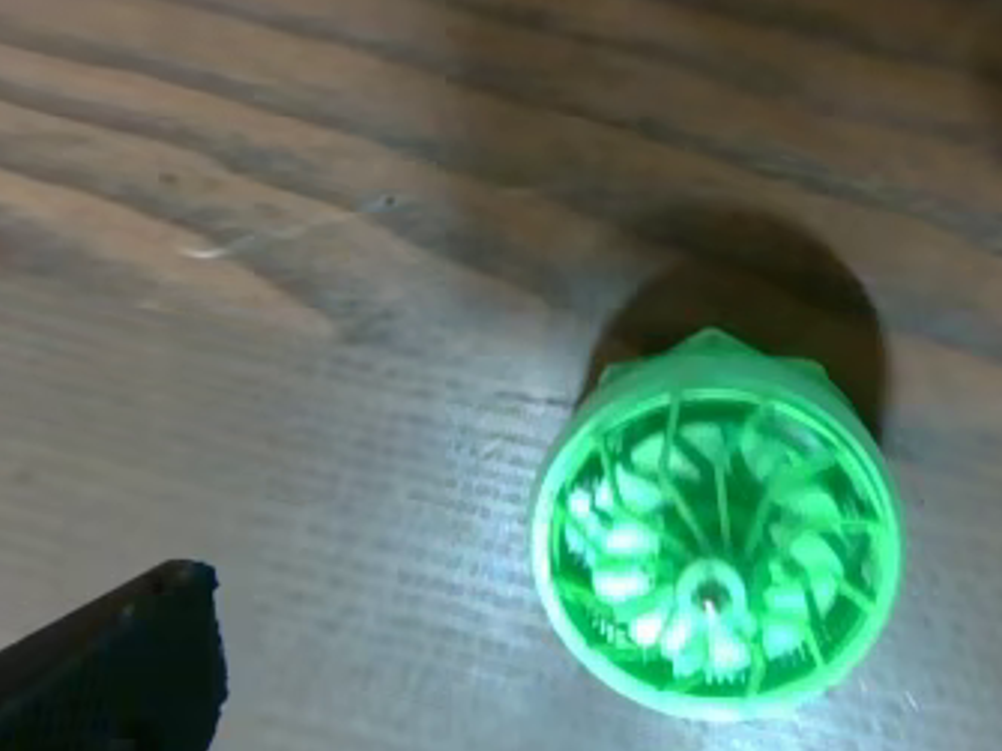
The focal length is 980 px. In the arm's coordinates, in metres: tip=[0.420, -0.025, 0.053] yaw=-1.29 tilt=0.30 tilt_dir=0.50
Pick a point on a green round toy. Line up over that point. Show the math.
Green round toy: at (719, 510)
Spot straight below the gripper: (655, 489)
Offset right in the picture ~ 0.009 m
Offset up in the picture ~ -0.002 m
Picture right, in the arm's axes = (cos(yaw), sin(yaw)) = (cos(-1.29), sin(-1.29)) = (0.277, -0.961)
Picture up, in the arm's axes = (-sin(yaw), cos(yaw)) = (0.961, 0.277)
Move = offset right * picture right + offset up * picture up = 0.009 * (0.277, -0.961) + (-0.002) * (0.961, 0.277) = (0.001, -0.009) m
New position = tip + move = (0.420, -0.025) + (0.001, -0.009) = (0.421, -0.034) m
Length of the move = sqrt(0.001**2 + (-0.009)**2) = 0.009 m
Lined up before the move (within 0.02 m)? 0.009 < 0.02, so yes
